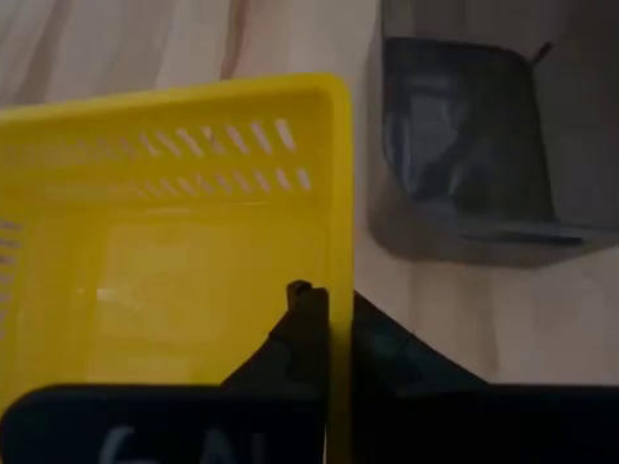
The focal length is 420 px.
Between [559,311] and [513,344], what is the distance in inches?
1.44

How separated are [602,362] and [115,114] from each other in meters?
0.274

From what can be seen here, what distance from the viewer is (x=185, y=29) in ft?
0.993

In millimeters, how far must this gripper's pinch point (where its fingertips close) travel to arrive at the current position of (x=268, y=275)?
54

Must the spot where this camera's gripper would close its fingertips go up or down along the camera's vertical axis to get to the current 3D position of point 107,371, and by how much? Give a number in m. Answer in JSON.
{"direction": "down", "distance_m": 0.036}

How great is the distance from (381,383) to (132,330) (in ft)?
0.433

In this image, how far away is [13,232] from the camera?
0.175 meters

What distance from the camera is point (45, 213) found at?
18.3cm

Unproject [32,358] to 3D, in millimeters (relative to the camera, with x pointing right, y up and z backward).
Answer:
(-116, -53, -170)

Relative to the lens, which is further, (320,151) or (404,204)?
(404,204)

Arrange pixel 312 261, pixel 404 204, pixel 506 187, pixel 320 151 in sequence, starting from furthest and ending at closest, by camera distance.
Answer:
pixel 506 187 → pixel 404 204 → pixel 312 261 → pixel 320 151

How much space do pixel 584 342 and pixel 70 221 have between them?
27.9 centimetres

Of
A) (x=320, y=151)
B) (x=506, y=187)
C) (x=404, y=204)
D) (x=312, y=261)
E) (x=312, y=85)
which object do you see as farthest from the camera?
(x=506, y=187)

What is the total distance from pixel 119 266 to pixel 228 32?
0.209 metres

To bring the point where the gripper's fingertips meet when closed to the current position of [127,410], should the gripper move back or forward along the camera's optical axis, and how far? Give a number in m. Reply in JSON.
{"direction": "back", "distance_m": 0.077}

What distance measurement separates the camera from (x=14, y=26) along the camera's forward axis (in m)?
0.290

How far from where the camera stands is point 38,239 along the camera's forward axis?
0.181 m

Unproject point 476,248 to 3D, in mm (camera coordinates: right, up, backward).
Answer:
(92, -9, -233)

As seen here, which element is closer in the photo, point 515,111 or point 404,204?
point 404,204

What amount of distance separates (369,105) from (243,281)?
0.560 feet

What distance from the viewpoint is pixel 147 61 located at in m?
0.290

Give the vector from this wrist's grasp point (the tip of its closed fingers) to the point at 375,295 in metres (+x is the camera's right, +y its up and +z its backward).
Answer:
(0.031, -0.017, -0.131)

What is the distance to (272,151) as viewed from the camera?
12.9 centimetres

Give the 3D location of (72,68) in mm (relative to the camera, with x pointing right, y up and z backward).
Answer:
(-164, 113, -282)

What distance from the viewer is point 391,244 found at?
24.5 cm

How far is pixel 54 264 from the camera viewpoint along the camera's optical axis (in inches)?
6.96

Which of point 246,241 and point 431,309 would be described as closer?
point 246,241
